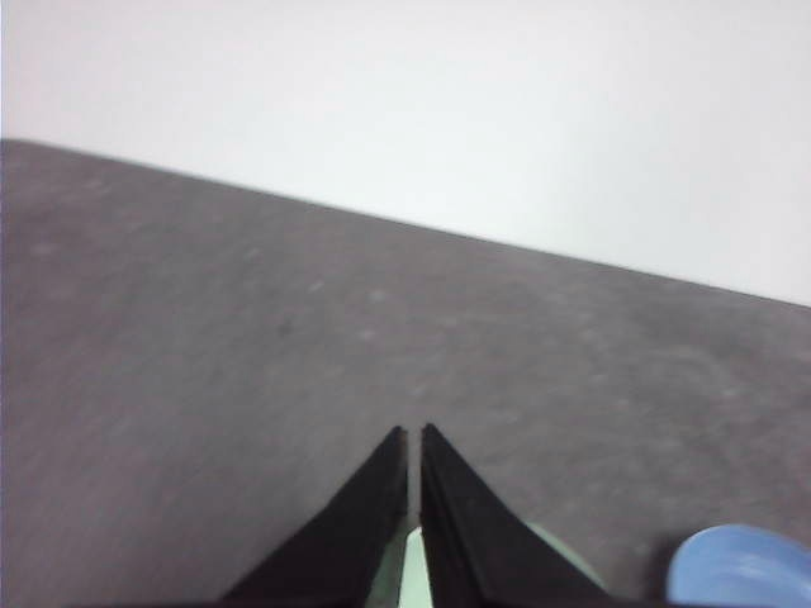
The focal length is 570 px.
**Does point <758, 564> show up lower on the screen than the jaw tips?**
yes

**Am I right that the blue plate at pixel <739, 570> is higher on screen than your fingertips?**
no

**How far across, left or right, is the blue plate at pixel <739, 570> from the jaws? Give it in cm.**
right 23.6 cm

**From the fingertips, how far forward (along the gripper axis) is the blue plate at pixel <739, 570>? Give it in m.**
0.222 m

